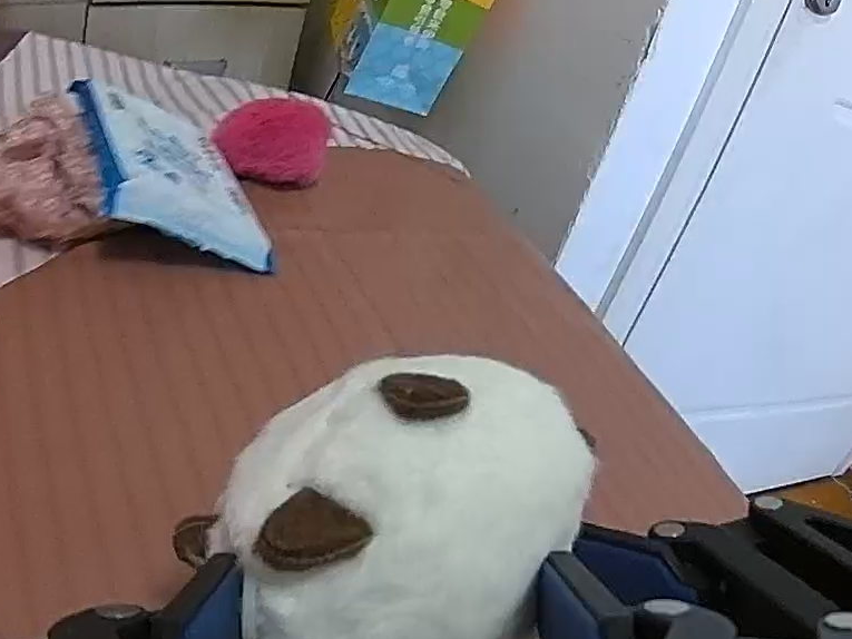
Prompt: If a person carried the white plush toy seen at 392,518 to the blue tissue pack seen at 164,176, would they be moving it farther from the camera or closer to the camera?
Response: farther

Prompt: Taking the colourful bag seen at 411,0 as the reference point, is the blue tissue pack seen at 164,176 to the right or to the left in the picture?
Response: left

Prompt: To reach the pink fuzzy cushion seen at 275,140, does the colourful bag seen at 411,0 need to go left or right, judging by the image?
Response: left

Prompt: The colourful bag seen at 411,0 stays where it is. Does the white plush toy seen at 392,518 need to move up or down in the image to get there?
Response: up

